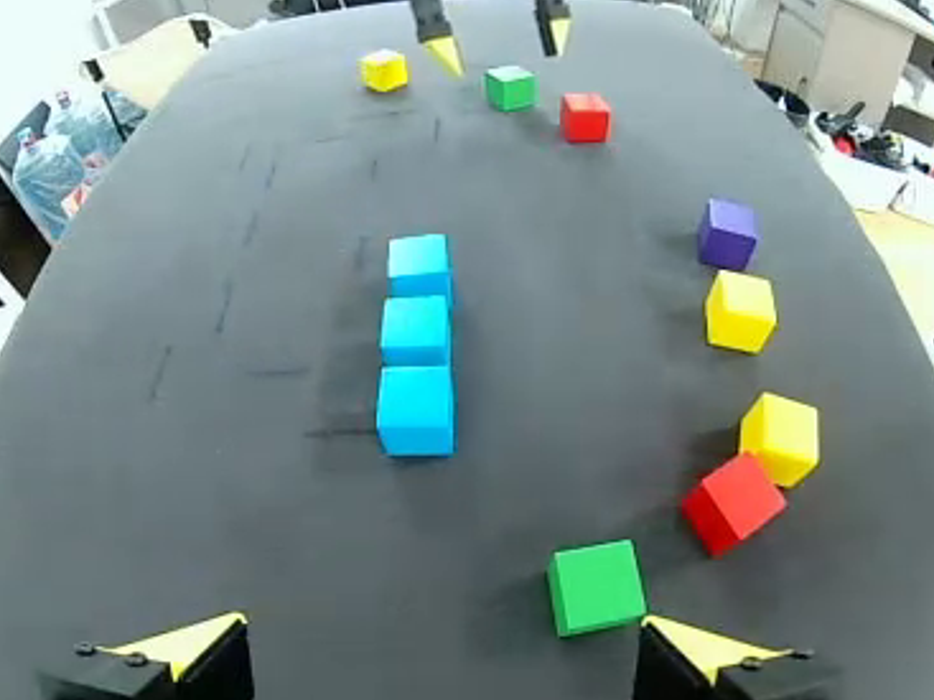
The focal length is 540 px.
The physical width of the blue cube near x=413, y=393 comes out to 3.2 cm.
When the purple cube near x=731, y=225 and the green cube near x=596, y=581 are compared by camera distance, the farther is the purple cube.
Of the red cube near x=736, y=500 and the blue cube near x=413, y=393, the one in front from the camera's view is the red cube.
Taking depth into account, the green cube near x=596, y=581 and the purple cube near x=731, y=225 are 22.3 cm apart.
